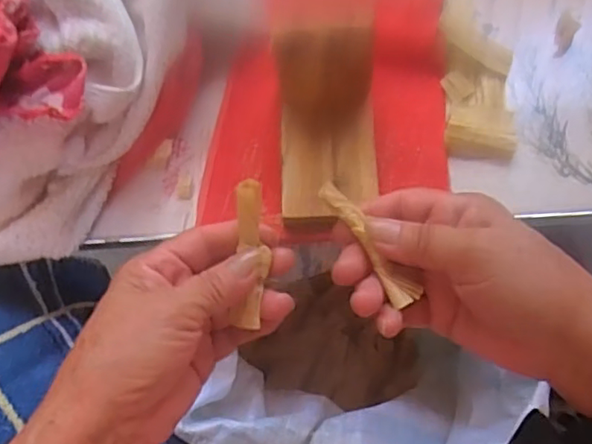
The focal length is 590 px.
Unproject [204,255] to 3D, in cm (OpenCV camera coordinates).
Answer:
(-4.8, 1.8, 31.4)

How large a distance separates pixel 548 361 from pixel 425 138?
6.77 inches

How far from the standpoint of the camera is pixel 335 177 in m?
0.366

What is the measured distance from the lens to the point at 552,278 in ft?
0.820

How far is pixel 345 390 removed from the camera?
61.9 centimetres

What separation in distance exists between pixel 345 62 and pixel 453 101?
79mm

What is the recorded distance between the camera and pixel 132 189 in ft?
1.297

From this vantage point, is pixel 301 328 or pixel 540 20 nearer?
pixel 540 20

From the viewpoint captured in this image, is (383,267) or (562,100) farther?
(562,100)

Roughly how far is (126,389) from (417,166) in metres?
0.224

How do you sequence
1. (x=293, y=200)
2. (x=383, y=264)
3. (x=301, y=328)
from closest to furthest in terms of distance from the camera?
(x=383, y=264)
(x=293, y=200)
(x=301, y=328)

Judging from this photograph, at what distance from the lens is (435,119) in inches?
15.40

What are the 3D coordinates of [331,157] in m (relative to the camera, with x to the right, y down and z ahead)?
(0.023, -0.041, 0.374)

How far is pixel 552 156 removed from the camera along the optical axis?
0.383 m

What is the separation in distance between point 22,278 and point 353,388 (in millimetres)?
356

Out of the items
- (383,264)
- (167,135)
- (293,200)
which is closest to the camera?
(383,264)

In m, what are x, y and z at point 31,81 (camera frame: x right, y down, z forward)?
(-0.155, -0.083, 0.352)

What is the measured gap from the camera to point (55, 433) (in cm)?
24.7

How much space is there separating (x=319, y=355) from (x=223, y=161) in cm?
30.9

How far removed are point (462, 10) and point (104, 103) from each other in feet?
0.850

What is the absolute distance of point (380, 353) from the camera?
63.0cm

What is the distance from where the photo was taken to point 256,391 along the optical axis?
464 millimetres
